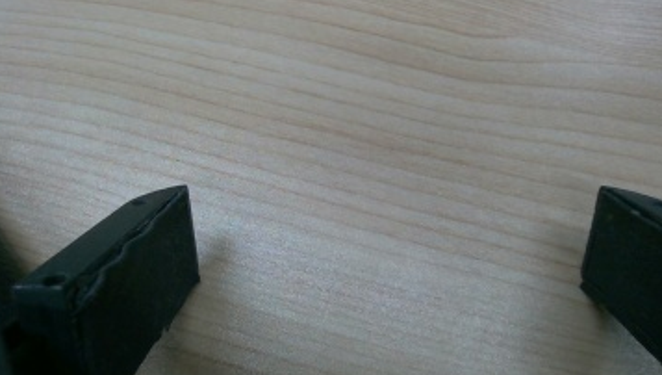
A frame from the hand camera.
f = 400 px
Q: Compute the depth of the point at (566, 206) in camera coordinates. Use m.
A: 0.099 m.
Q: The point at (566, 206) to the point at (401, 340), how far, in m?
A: 0.054 m.
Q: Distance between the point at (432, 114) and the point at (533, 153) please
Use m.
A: 0.029 m.
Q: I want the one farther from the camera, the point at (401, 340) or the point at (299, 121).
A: The point at (299, 121).
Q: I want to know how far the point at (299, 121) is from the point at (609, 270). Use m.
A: 0.082 m.
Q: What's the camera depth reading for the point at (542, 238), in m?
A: 0.096 m.
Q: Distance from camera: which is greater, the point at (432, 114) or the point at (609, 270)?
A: The point at (432, 114).
